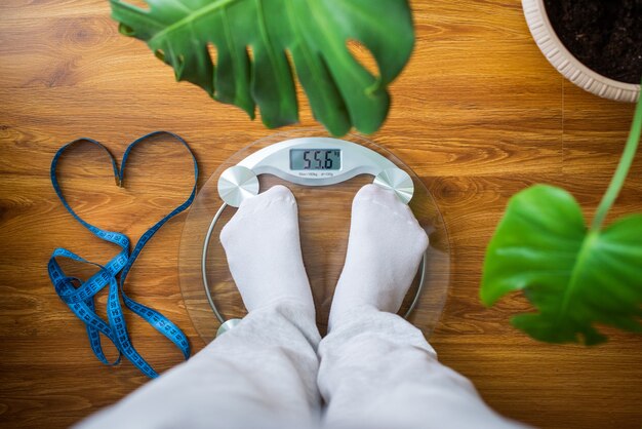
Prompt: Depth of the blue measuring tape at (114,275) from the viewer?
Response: About 111.1 centimeters from the camera.

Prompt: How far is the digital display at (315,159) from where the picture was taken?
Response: 108.8 centimeters or so.

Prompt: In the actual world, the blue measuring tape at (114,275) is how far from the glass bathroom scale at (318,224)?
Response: It comes to 26.6 centimeters.

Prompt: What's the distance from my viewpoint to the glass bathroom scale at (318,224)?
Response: 111.1 centimeters or so.

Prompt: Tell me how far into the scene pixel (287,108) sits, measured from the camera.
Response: 81.4 centimeters or so.

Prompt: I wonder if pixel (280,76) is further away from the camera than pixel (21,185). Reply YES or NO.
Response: NO.

